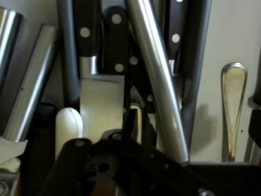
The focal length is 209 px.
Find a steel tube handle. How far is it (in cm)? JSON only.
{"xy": [159, 84], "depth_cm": 18.3}
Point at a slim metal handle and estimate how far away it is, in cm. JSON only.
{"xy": [234, 88], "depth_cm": 22.1}
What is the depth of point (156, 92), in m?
0.19
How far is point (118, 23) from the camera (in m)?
0.17
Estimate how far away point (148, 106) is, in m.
0.20
